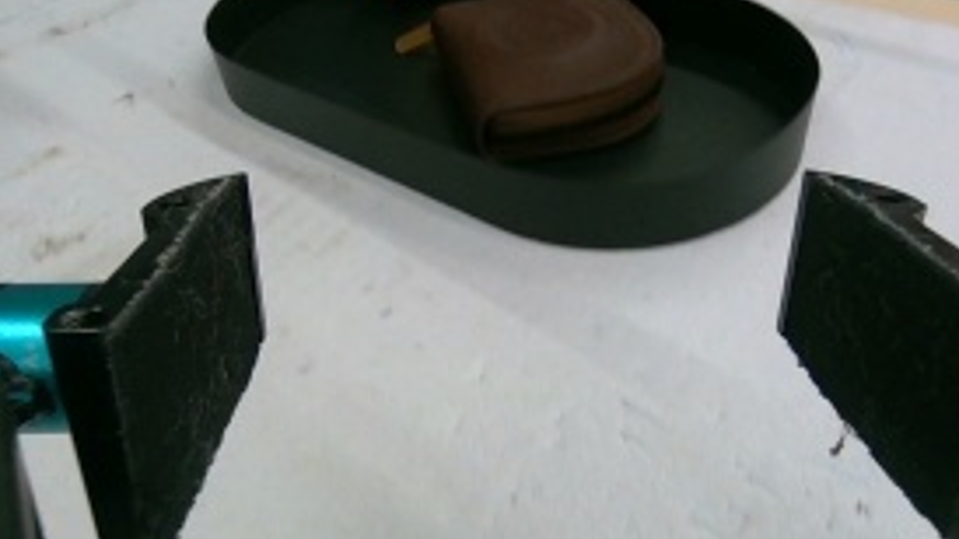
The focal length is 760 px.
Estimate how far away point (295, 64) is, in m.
0.392
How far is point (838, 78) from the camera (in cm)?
32.5
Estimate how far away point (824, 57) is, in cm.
33.9
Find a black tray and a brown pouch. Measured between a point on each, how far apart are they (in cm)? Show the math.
Black tray: at (306, 26), depth ≈ 42.4 cm
Brown pouch: at (547, 43), depth ≈ 31.4 cm
Gap in the image plane ≈ 12.9 cm
Depth gap = 42.4 - 31.4 = 11.0 cm
Distance = sqrt(gap in the image plane^2 + depth gap^2) = sqrt(12.9^2 + 11.0^2) = 17.0 cm
